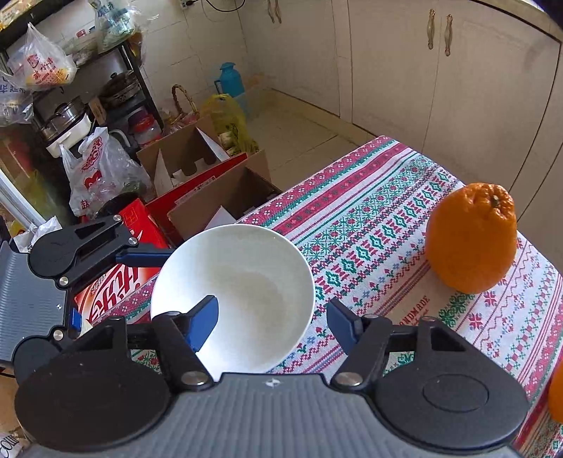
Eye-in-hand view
Give me the direct distance from point [313, 86] to the blue flask seen at [231, 79].
=> About 46.6 cm.
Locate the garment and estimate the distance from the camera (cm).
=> I don't see any garment in this image.
